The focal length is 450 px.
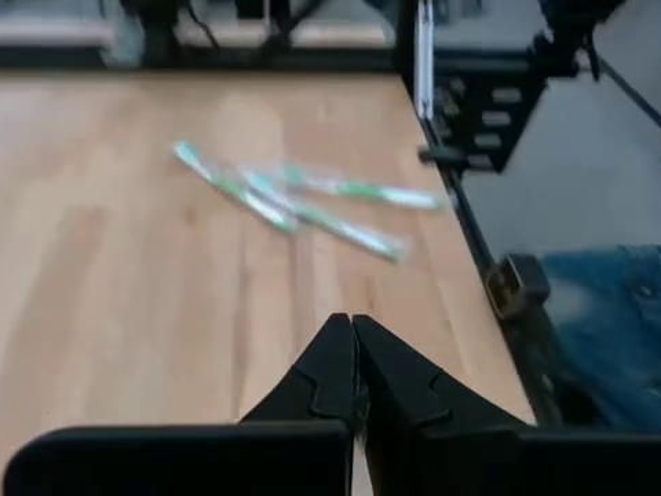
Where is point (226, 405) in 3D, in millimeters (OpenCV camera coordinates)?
(-79, 119, 332)

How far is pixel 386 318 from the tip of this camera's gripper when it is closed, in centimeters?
29.4

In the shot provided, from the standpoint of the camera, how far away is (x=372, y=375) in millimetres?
82

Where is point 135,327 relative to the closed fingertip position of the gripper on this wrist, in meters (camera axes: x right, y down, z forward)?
(-0.169, 0.047, 0.256)

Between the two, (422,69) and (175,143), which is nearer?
(175,143)

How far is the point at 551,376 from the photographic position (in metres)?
0.366

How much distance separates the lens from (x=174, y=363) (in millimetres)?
349

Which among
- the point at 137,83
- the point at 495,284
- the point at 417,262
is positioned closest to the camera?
the point at 495,284

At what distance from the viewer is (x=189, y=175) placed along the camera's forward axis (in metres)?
0.497

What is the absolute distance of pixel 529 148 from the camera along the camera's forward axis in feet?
6.702

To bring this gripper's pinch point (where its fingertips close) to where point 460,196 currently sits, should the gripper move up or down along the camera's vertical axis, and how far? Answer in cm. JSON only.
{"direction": "up", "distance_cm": 7.9}

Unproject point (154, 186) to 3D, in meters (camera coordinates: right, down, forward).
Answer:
(-0.192, -0.067, 0.479)

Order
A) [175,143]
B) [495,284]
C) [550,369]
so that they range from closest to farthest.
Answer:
[550,369], [495,284], [175,143]

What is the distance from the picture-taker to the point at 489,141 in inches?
30.73

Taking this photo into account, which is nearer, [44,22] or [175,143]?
[175,143]

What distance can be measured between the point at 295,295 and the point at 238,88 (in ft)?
1.184

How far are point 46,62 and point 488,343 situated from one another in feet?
2.237

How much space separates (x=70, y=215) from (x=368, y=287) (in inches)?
12.13

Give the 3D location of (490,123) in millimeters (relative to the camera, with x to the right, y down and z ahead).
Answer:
(265, -207, 753)

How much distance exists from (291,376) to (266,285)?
339 mm

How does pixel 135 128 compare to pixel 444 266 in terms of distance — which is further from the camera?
pixel 135 128

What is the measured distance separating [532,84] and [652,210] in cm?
149.8

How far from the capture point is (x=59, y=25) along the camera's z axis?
0.681 m

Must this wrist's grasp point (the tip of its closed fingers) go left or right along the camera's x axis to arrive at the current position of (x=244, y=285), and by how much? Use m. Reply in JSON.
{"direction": "left", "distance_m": 0.084}

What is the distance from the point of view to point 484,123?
0.753 m

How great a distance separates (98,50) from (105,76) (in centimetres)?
4.9

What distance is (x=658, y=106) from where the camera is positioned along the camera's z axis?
7.915 feet
